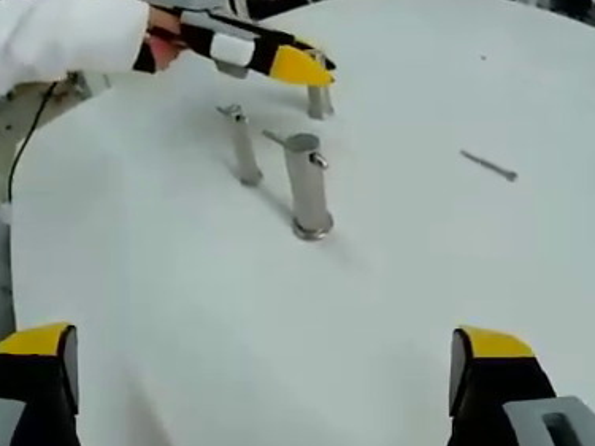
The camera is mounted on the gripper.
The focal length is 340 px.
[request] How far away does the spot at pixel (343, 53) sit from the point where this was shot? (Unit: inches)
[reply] 17 inches
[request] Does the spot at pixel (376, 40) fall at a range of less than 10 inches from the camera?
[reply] No
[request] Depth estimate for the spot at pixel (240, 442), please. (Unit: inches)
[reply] 5 inches
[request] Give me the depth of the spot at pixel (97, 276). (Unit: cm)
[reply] 21 centimetres
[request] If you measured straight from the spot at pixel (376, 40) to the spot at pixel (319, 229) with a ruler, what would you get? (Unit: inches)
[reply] 15 inches
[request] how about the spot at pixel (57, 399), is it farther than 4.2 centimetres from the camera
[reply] Yes
